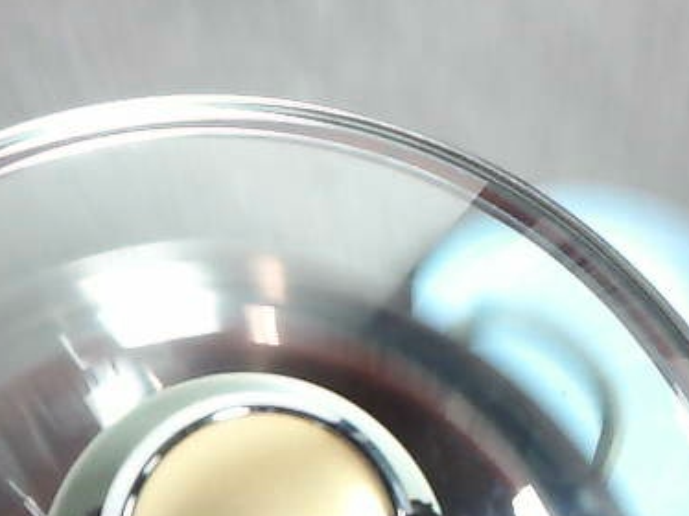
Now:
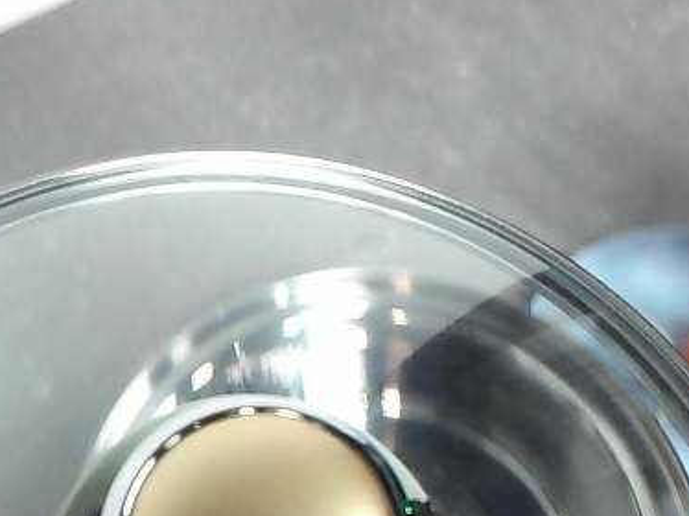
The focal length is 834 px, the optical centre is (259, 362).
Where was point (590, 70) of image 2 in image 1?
[467, 22]
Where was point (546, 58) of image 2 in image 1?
[418, 3]
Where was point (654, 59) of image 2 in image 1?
[536, 13]
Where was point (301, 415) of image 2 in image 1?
moved
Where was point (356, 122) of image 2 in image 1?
[198, 68]
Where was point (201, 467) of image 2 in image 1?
moved
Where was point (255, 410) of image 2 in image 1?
moved
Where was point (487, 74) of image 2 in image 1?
[352, 19]
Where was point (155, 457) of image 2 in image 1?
moved
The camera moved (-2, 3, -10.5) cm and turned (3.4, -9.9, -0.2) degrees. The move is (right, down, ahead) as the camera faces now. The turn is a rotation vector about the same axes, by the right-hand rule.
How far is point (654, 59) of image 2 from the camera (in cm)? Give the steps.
In image 1: (536, 13)
Lens distortion: small
Corrected for the turn = (536, 13) rotated by (-3.4, 9.9, 0.2) degrees = (700, 47)
Disparity in x = 700 - 654 = 46 px
Pixels from centre = 700 - 259 = 441 px
Depth = (focal length * move right - pixels from centre * move ahead) / disparity = (834 * (-2) - 441 * (-10.5)) / 46 = (-1668 - (-4630.5)) / 46 = 2962.5 / 46 = 64.4 cm
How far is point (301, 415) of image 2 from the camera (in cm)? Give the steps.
In image 1: it moved, so can't triangulate
Estimated depth ≈ 11.6 cm
